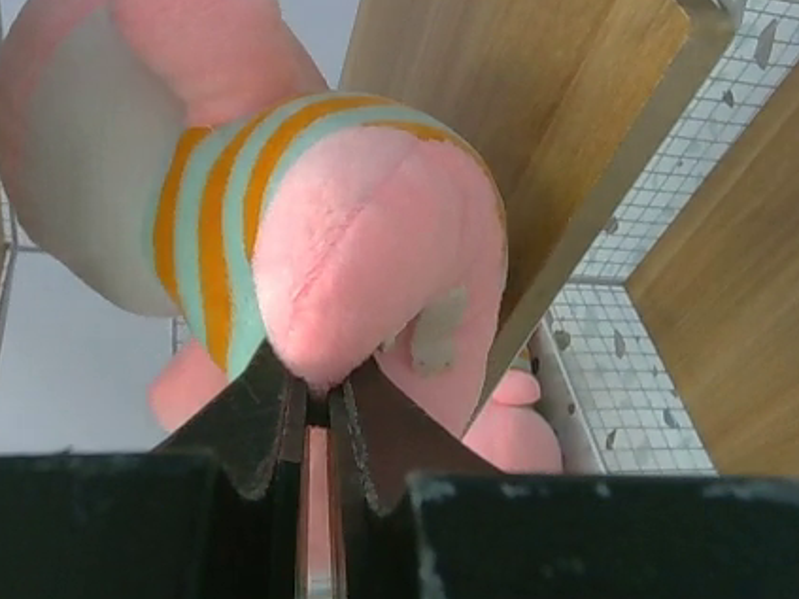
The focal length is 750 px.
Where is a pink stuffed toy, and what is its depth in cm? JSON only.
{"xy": [180, 152], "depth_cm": 16.5}
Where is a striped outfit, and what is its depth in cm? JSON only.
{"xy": [229, 167], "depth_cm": 14.7}
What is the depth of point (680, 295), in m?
0.45
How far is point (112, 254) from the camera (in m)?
0.18
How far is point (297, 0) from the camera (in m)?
0.68
